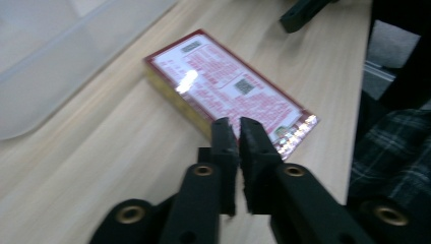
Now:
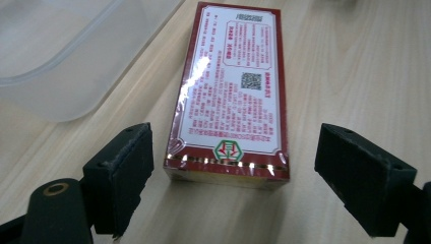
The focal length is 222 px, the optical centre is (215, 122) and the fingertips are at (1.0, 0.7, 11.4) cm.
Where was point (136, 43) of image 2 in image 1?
[86, 70]
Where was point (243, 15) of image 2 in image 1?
[185, 48]
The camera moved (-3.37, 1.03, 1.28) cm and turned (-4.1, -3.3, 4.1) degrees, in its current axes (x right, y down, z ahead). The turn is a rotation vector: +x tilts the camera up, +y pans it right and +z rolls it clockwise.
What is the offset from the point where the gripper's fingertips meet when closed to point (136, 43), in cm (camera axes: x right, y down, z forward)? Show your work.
In image 1: (86, 70)
Lens distortion: small
Without the rotation = (86, 70) rotated by (4.1, 3.3, -4.1) degrees = (97, 64)
Disparity in x = 97 − 136 = -39 px
Pixels from centre = 97 − 215 = -118 px
Depth = (focal length × move right − pixels from centre × move ahead) ÷ disparity = (222 × (-3.37) − (-118) × 1.28) ÷ (-39) = (-748.14 − (-151.04)) ÷ (-39) = -597.1 ÷ (-39) = 15.3 cm
Right of the camera = (x − centre x) × depth ÷ focal length = (136 − 215) × 15.3 ÷ 222 = -5.4 cm
Down from the camera = (y − centre y) × depth ÷ focal length = (43 − 122) × 15.3 ÷ 222 = -5.4 cm
Offset = (right, down, depth) − fingertips = (-5.4, -5.4, 15.3) − (1.0, 0.7, 11.4) = (-6.4, -6.1, 3.9) cm
Between the fingers? no
